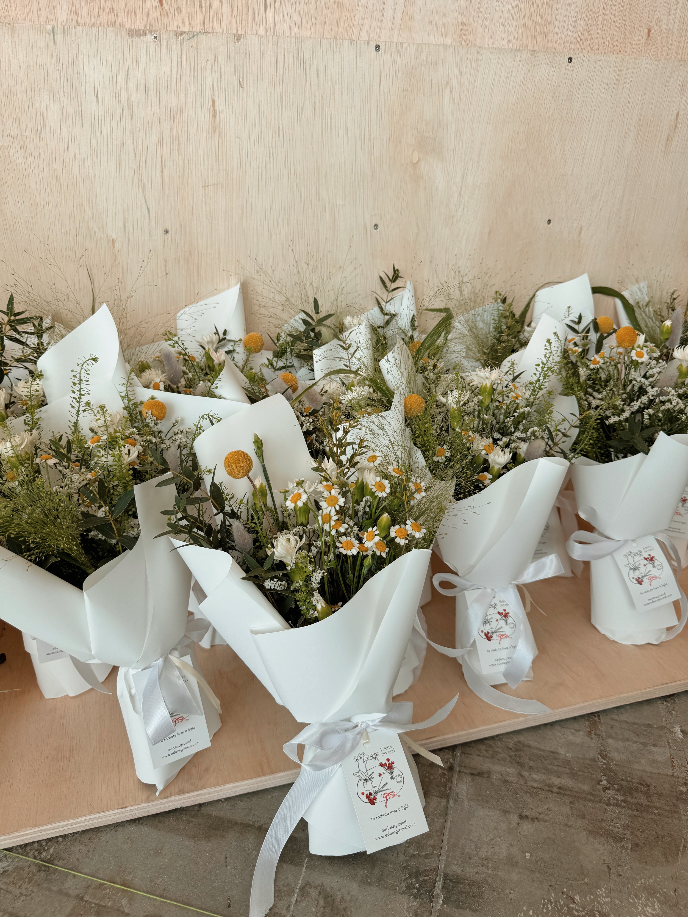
| distance from camera to the ribbon tail at (499,696) | 69.5 cm |
| the spot at (160,36) distance from lens | 69.3 cm |
| nearest to cam (the spot at (185,126)|the spot at (364,782)) | The spot at (364,782) |
